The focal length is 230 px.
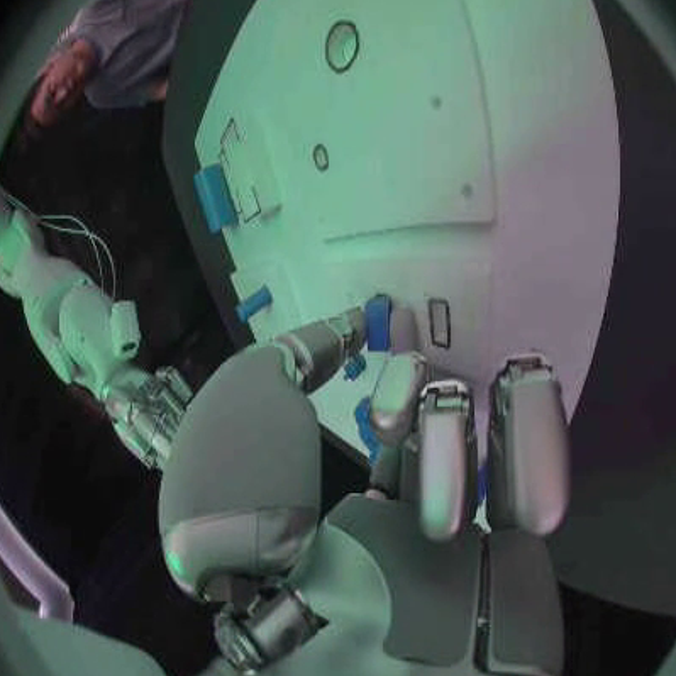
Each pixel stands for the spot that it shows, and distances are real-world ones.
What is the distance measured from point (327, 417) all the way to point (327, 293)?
0.166 meters

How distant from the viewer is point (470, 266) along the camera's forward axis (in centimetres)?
9.0

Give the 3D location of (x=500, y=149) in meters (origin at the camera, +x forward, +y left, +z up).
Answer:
(0.063, -0.060, 0.060)

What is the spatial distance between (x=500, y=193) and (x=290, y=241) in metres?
0.146

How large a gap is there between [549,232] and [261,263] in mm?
227

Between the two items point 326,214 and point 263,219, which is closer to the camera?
point 326,214

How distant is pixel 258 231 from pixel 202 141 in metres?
0.138

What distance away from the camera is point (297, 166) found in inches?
5.24

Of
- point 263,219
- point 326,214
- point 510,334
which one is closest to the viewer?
point 510,334

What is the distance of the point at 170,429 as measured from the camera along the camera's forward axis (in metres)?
0.229

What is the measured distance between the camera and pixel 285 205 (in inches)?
6.38

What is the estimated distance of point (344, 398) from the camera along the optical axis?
23.7cm

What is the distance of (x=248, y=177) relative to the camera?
0.487ft

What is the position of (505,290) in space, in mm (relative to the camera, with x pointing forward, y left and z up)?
(85, -74, 19)

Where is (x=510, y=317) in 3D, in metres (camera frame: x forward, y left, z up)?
(0.088, -0.080, 0.009)

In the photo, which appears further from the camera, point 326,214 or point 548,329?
point 326,214

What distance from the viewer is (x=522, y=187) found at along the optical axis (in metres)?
0.064

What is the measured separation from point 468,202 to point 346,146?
64mm

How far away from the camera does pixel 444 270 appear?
99 mm

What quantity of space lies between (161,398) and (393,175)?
1.032 ft

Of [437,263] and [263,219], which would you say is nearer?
[437,263]

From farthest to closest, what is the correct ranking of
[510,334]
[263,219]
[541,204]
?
1. [263,219]
2. [510,334]
3. [541,204]

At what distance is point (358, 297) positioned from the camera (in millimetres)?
146
